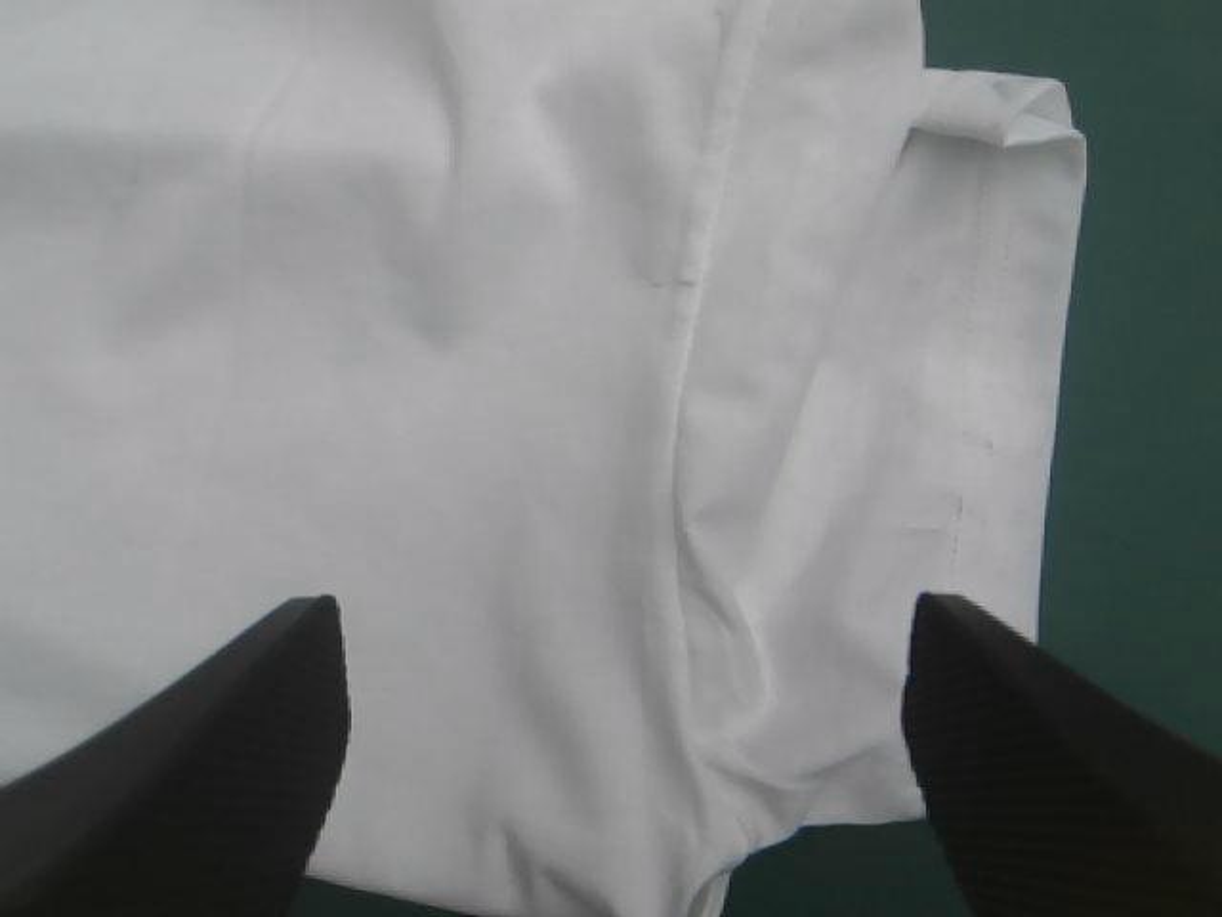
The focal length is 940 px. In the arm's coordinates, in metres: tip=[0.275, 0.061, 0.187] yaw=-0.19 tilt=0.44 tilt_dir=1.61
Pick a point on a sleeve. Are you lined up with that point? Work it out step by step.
Sleeve: pixel (974, 344)
Going straight down, the gripper lands at: (659, 575)
Error right in the image ≈ 0.073 m
Error up in the image ≈ 0.056 m
Image right, in the arm's axes = (cos(yaw), sin(yaw)) = (cos(-0.19), sin(-0.19)) = (0.982, -0.189)
Image up, in the arm's axes = (-sin(yaw), cos(yaw)) = (0.189, 0.982)
Move = error right × image right + error up × image up = 0.073 × (0.982, -0.189) + 0.056 × (0.189, 0.982) = (0.082, 0.041) m
New position = tip + move = (0.275, 0.061) + (0.082, 0.041) = (0.357, 0.102) m
Distance to move = √(0.082² + 0.041²) = 0.092 m
Lined up (within 0.02 m)? 0.092 ≥ 0.02, so no
